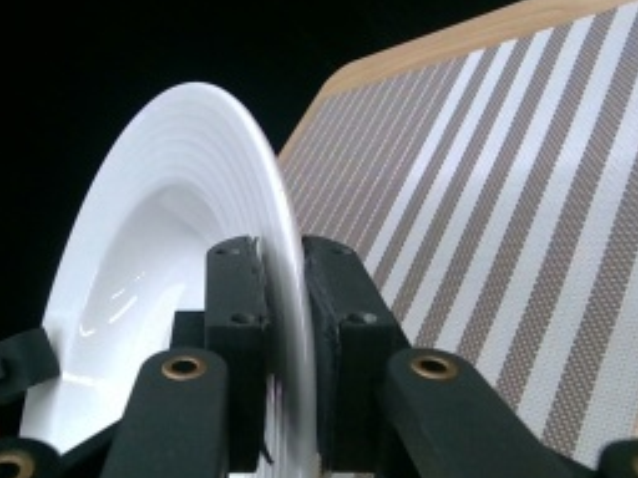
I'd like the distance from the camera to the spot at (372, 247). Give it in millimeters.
330

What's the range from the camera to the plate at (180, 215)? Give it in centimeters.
18.5

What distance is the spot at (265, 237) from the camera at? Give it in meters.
0.106

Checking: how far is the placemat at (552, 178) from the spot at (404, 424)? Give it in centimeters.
24.2

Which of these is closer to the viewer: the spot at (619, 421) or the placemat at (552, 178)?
spot at (619, 421)

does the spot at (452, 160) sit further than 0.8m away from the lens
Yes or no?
No

